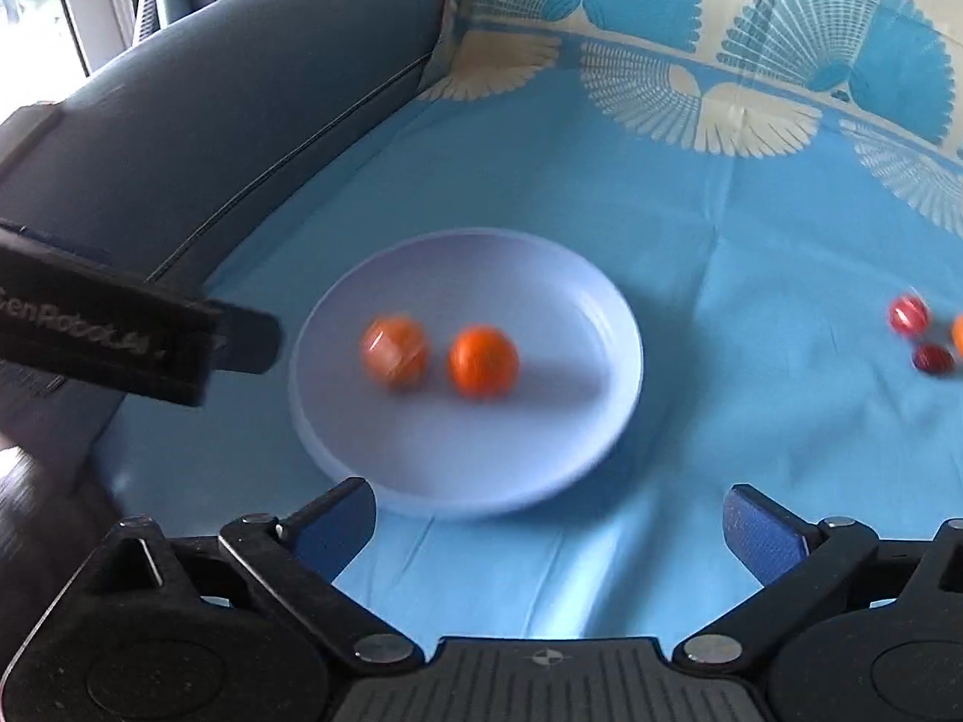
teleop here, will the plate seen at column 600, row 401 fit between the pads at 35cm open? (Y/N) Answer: Y
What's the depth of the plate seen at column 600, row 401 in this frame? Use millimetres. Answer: The depth is 293mm.
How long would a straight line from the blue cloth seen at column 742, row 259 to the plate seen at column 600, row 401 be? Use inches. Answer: My estimate is 6.7in.
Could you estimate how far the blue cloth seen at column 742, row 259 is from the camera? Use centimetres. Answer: The depth is 38.1cm.
